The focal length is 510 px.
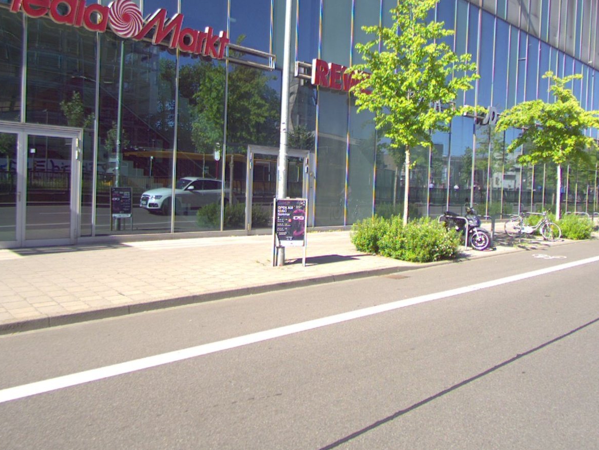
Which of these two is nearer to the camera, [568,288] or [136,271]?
[136,271]

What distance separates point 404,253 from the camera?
1191cm

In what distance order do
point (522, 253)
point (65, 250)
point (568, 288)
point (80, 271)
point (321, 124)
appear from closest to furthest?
point (80, 271) < point (568, 288) < point (65, 250) < point (522, 253) < point (321, 124)

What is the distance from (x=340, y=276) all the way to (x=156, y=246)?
163 inches

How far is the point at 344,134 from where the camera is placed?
16.5 metres

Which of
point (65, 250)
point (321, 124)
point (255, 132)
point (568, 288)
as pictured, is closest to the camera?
point (568, 288)

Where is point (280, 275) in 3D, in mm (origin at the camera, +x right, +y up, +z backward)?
(-342, -823, -8659)

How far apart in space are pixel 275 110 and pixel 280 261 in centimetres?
807

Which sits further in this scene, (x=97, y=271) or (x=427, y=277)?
(x=427, y=277)

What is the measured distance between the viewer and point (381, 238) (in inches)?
484

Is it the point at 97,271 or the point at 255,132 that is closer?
the point at 97,271

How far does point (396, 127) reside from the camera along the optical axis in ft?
43.5

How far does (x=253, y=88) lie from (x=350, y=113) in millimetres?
3417

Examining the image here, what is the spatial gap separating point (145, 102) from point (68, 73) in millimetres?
1786

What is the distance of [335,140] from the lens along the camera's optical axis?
53.6 ft

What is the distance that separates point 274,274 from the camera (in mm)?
8687

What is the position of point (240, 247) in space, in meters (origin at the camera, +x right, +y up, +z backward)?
(-1.34, -0.48, -11.39)

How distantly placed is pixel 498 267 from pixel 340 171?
6.55 metres

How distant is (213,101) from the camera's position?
55.6 ft

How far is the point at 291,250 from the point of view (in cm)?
1136

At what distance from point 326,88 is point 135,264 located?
936cm

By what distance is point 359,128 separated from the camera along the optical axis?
16852 millimetres

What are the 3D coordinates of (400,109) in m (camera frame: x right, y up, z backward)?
(2.30, 2.57, -11.74)
